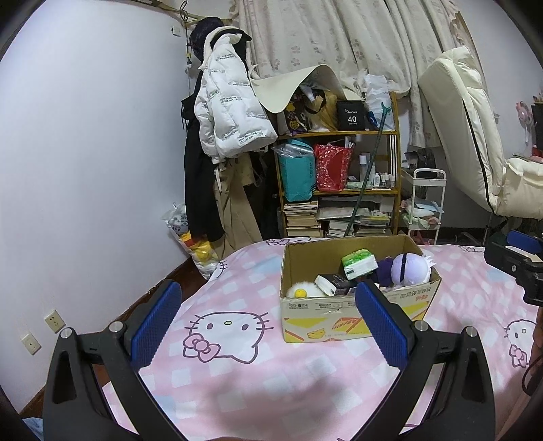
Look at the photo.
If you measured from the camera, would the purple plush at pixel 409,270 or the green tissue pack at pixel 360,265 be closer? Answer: The purple plush.
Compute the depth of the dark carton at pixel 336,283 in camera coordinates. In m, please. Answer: 0.286 metres.
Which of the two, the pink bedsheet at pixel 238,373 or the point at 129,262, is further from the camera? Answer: The point at 129,262.
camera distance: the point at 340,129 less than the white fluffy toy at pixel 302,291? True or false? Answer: False.
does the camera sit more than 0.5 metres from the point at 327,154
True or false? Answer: True.
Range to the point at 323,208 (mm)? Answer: 1187 millimetres.
